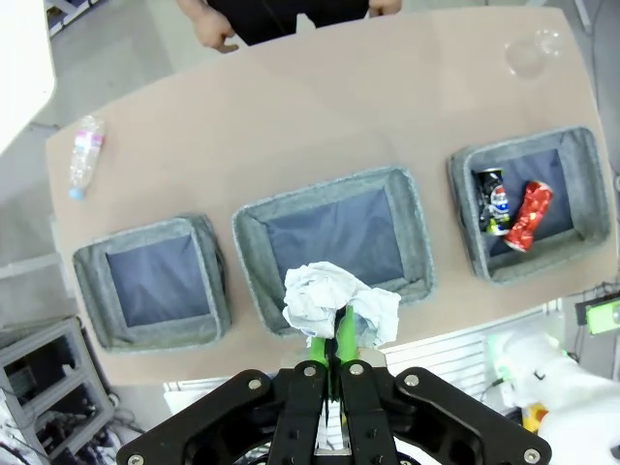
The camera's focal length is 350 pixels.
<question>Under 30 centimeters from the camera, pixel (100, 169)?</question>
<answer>Nope</answer>
